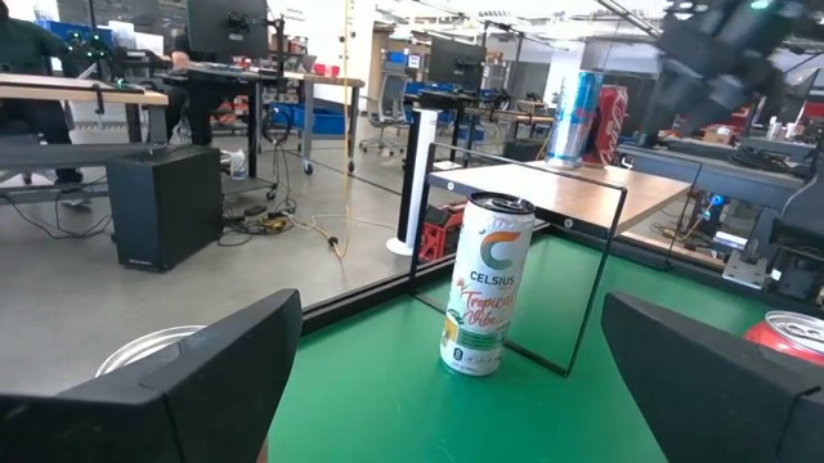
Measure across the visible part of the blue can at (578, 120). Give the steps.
Actual size: about 5.0 cm
Edges: (556, 115), (591, 123)
Size in pixels = sqrt((591 - 556)^2 + (123 - 115)^2) = 36 px
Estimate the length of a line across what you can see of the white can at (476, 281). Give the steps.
Actual size: about 5.4 cm
Edges: (452, 277), (516, 290)
Size in pixels = sqrt((516 - 452)^2 + (290 - 277)^2) = 65 px
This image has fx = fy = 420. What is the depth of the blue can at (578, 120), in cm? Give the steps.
Depth = focal length * actual size / size in pixels = 420 * 5.0 / 36 = 58.3 cm
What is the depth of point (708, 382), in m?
0.07
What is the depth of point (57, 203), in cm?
258.9
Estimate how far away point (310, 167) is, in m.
3.60
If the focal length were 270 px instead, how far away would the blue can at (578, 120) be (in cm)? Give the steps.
Depth = focal length * actual size / size in pixels = 270 * 5.0 / 36 = 37.5 cm
